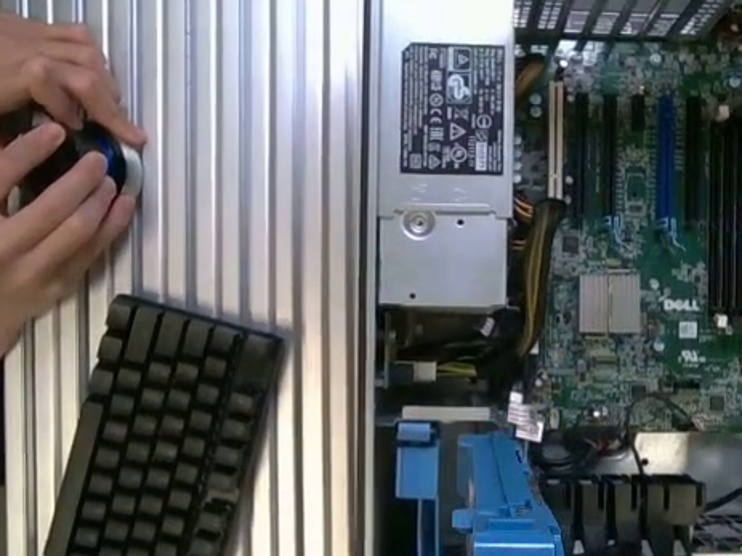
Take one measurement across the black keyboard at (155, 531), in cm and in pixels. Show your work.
Physical size ≈ 12.1 cm
Endpoints: (56, 504), (223, 550)
Size in pixels = √((223 - 56)² + (550 - 504)²) = 173 px
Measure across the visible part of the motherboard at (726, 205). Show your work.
Physical size ≈ 28.5 cm
Endpoints: (725, 430), (728, 44)
Size in pixels = √((728 - 725)² + (430 - 44)²) = 386 px
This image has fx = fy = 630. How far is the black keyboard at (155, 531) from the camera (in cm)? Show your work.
Depth = focal length × physical size / size in pixels = 630 × 12.1 / 173 = 44.1 cm
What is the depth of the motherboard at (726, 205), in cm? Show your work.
Depth = focal length × physical size / size in pixels = 630 × 28.5 / 386 = 46.5 cm
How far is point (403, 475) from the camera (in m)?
0.321
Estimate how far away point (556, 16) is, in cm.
43.0
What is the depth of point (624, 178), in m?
0.458
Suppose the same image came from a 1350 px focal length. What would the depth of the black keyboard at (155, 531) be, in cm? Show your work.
Depth = focal length × physical size / size in pixels = 1350 × 12.1 / 173 = 94.4 cm
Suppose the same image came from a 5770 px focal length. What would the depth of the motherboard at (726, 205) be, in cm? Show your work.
Depth = focal length × physical size / size in pixels = 5770 × 28.5 / 386 = 426.0 cm
